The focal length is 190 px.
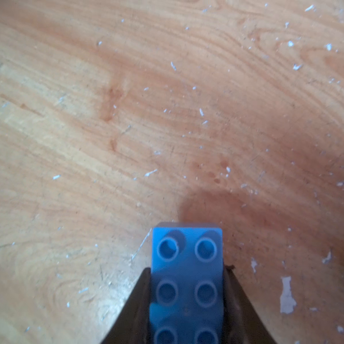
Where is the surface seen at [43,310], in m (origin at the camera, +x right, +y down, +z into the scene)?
(-0.077, 0.078, 0.125)

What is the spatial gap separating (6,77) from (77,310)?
0.157 m

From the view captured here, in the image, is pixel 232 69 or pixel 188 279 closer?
pixel 188 279

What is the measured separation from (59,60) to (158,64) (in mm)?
73

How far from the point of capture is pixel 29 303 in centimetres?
12.6

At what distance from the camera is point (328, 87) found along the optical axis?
11.8 cm

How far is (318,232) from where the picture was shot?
0.108 m

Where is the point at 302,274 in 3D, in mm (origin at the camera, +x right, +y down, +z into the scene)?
(76, 55, 106)

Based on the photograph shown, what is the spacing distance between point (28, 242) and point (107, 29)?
147mm

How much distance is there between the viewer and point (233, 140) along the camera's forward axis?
0.400 feet

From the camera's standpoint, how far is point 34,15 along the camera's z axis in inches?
6.05

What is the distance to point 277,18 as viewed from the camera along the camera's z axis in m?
0.129

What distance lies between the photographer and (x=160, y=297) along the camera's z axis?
0.080m

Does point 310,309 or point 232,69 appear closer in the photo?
point 310,309

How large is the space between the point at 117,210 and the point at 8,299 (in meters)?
0.083

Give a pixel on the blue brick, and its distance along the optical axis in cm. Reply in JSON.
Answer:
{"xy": [187, 298], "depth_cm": 8.0}

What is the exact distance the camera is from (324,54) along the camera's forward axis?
121 millimetres

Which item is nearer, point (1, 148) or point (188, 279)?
point (188, 279)
